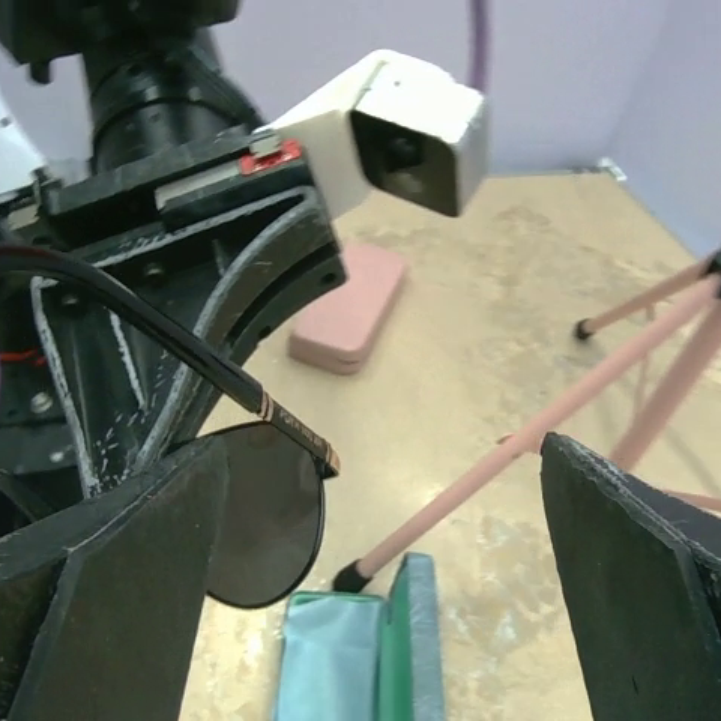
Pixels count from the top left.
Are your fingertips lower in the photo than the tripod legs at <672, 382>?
yes
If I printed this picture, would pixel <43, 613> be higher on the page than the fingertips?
no
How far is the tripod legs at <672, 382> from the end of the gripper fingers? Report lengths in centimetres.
approximately 33.3 centimeters
